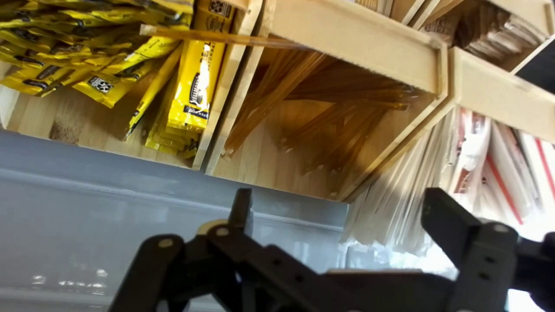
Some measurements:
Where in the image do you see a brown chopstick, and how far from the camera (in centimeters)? x=230, y=38, 20.4 cm
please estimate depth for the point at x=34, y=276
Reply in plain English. 28.4 cm from the camera.
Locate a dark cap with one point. This photo doesn't show any dark cap.
